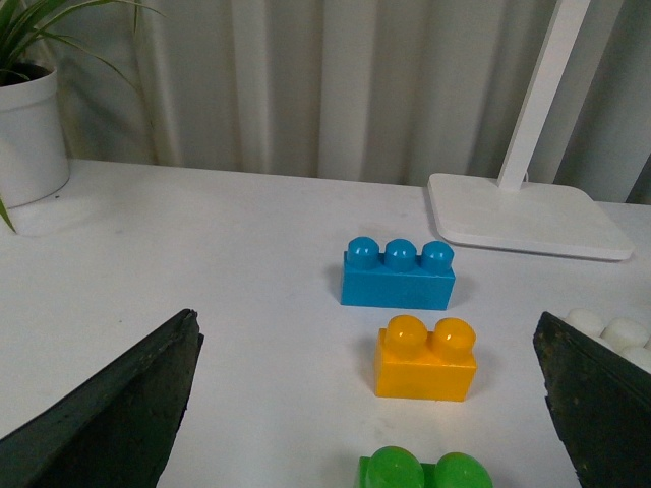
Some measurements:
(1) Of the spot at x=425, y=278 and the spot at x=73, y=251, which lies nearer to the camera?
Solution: the spot at x=425, y=278
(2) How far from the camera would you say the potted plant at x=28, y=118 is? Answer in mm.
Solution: 460 millimeters
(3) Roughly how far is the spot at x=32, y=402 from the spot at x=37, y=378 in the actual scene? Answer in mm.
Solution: 22 millimeters
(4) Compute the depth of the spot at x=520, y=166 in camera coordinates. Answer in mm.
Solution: 548 millimeters
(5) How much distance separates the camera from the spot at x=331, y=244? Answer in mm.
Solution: 468 millimeters
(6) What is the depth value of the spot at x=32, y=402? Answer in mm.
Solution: 280 millimeters
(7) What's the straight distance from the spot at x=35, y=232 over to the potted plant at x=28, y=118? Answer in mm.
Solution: 132 millimeters
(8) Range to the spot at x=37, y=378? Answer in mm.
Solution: 296 millimeters
